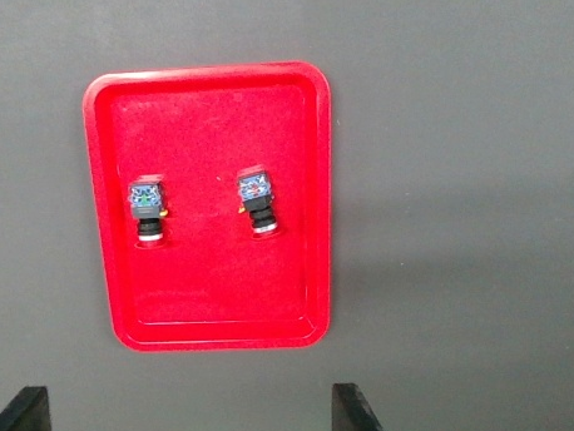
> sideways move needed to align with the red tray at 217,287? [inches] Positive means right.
0.1
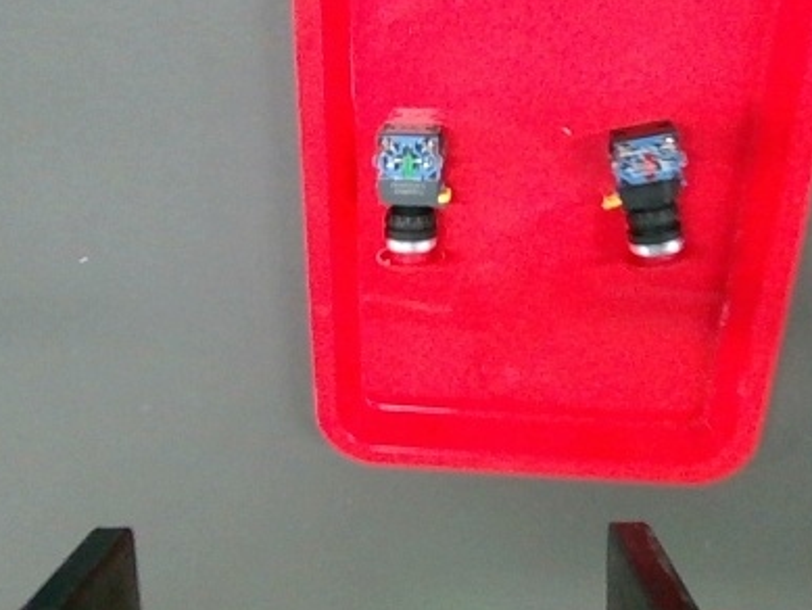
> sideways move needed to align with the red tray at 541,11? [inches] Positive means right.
2.7
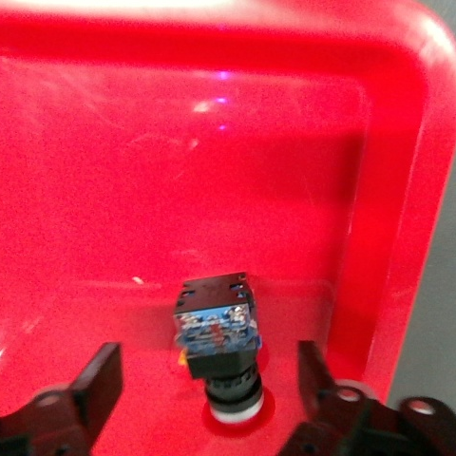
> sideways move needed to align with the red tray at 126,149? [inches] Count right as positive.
-1.4
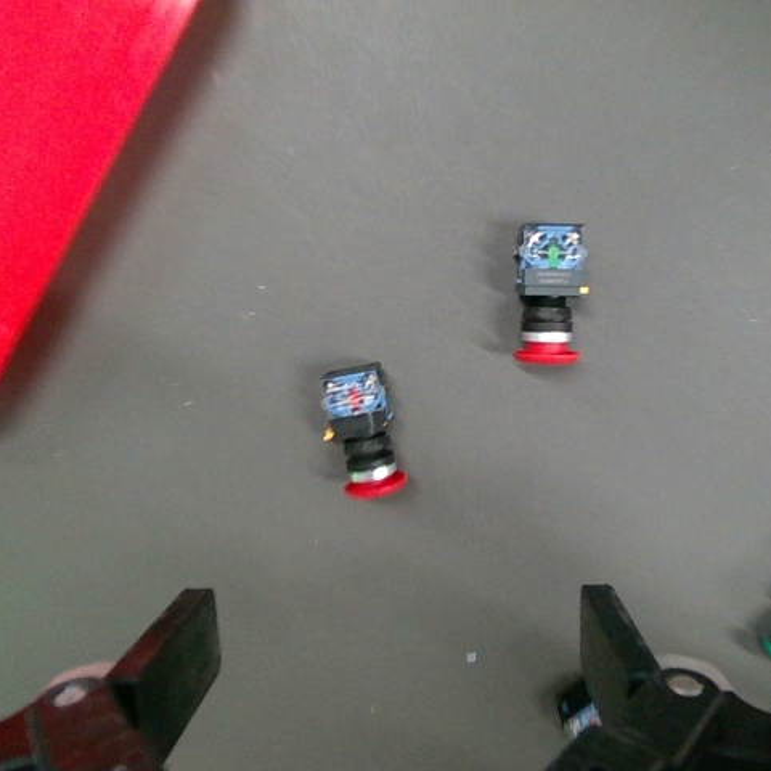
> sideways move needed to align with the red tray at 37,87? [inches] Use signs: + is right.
-8.4
